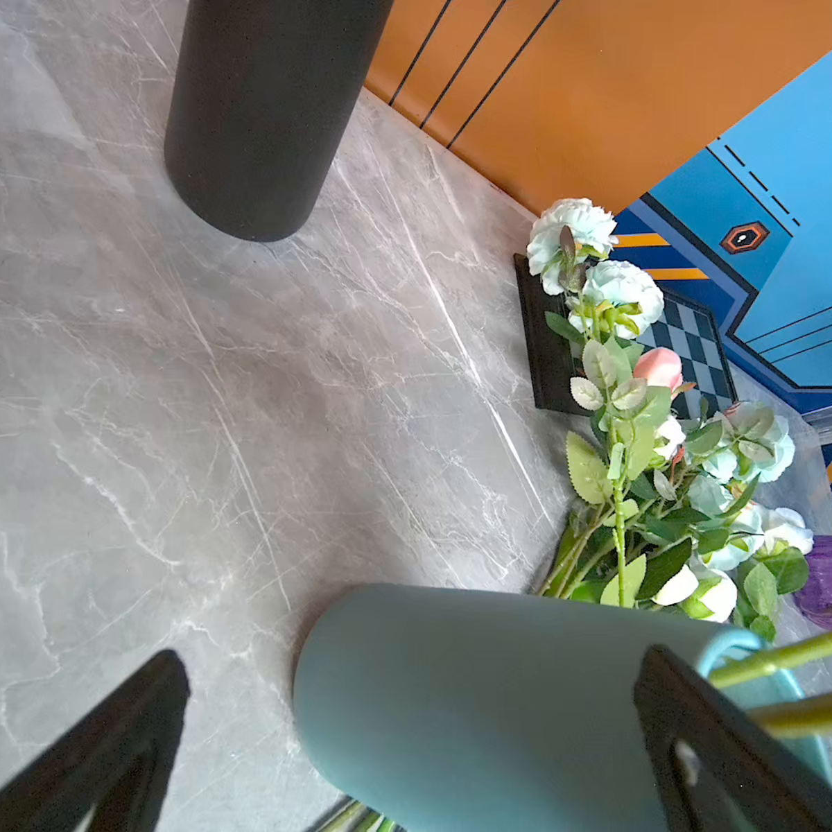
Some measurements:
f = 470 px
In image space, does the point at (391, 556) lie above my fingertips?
yes
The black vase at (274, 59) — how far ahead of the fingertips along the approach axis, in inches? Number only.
8.1
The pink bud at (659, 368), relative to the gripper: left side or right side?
right
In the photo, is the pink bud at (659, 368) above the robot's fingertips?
yes
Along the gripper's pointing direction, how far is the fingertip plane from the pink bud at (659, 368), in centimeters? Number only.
31.6
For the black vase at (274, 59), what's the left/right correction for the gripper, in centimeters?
left 6.7
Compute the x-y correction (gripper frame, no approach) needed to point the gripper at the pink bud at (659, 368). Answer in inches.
right 8.4, down 2.6
